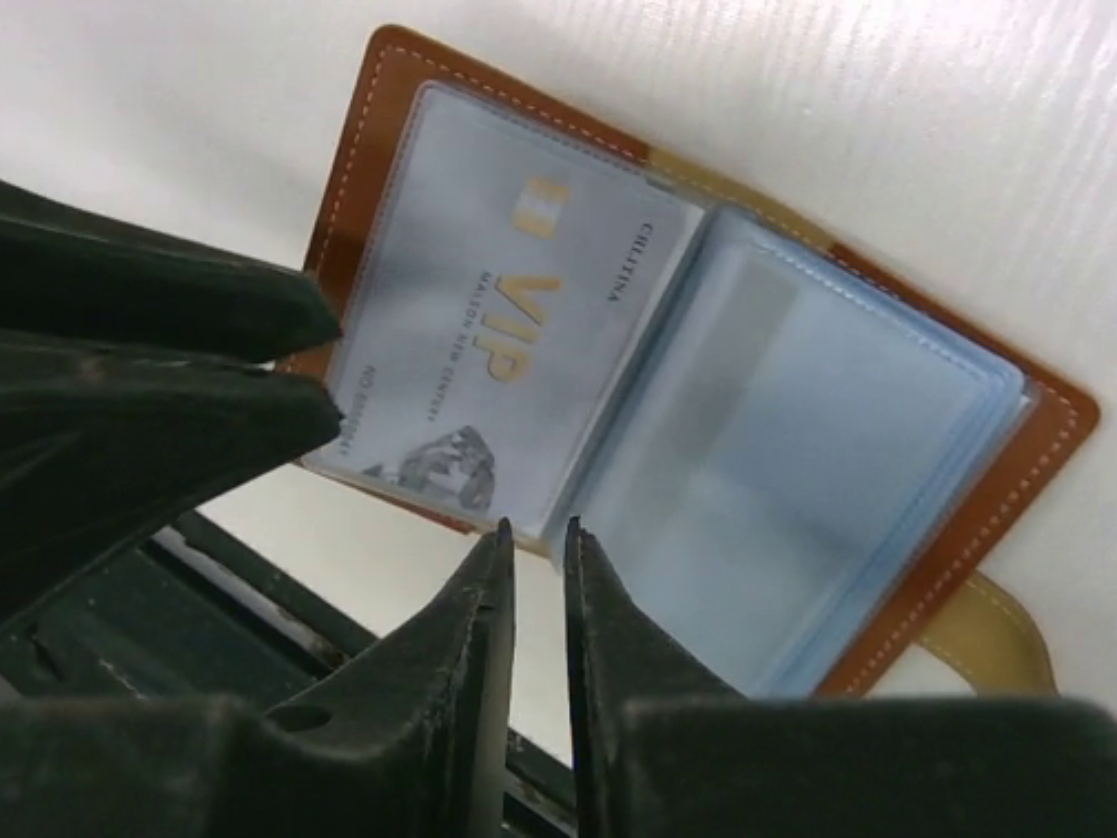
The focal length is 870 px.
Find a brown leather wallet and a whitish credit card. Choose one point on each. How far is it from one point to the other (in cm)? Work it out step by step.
Brown leather wallet: pixel (404, 58), depth ≈ 16.3 cm
Whitish credit card: pixel (521, 251), depth ≈ 17.9 cm
Difference across the image ≈ 3.9 cm
Depth difference = 17.9 - 16.3 = 1.6 cm
Straight-line distance = √(difference across the image² + depth difference²) = √(3.9² + 1.6²) = 4.2 cm
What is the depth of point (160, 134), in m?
0.26
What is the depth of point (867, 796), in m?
0.03
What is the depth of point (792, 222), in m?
0.17
